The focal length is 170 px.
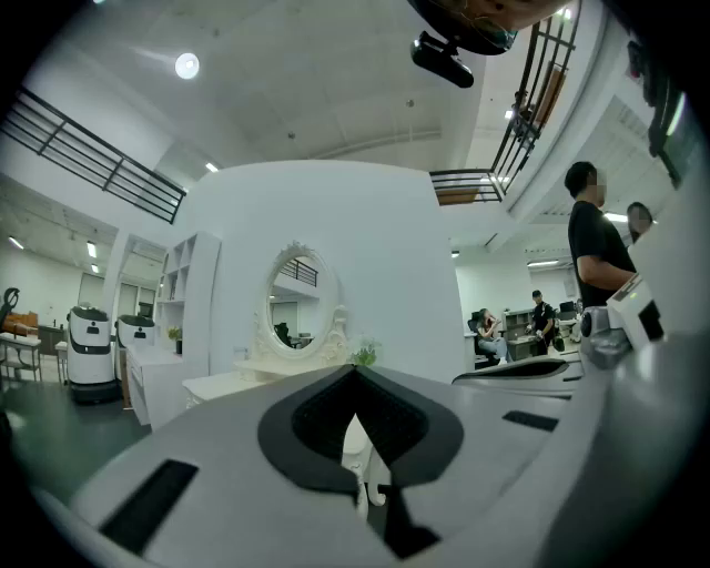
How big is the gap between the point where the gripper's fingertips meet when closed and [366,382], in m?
0.021

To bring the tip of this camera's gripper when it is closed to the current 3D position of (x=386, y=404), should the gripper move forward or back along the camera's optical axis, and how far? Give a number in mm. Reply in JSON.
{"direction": "back", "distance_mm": 39}

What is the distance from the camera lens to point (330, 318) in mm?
843

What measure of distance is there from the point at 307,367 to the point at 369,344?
391mm

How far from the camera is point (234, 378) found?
0.784 meters

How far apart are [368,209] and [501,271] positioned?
3.903 meters

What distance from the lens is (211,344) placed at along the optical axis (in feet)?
3.681

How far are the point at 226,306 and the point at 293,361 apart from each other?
78.5cm

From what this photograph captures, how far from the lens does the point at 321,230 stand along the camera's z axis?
105.5 cm

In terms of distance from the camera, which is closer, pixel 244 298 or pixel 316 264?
pixel 316 264

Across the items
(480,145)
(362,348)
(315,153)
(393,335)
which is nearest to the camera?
(362,348)

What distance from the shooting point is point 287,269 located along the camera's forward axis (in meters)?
1.064

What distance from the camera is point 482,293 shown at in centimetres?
311.9

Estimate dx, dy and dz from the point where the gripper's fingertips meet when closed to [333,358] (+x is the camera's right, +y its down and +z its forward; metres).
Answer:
(-0.116, 0.329, 0.679)

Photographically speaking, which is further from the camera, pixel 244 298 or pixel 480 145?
pixel 480 145

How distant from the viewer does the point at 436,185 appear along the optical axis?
291.8 centimetres

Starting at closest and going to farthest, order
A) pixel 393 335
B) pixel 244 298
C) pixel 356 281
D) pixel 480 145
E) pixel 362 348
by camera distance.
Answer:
pixel 362 348, pixel 393 335, pixel 356 281, pixel 244 298, pixel 480 145

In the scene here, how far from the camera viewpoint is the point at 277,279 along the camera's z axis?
1.066 meters

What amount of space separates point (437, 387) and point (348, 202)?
1.147 m

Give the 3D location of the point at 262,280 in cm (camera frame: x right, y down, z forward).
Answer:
(-61.5, -1.6, 103.0)

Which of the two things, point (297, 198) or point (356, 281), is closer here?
point (356, 281)

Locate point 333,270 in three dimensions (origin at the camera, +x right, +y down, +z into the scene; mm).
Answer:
(-123, -70, 945)

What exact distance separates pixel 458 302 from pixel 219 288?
69.28 inches

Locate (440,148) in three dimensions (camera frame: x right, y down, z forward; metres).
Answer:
(2.477, -3.880, 3.737)

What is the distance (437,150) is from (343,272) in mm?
5373

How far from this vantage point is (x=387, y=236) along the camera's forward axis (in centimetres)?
92.8

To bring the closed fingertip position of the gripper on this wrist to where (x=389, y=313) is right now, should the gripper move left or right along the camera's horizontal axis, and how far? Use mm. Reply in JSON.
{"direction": "right", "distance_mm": 169}
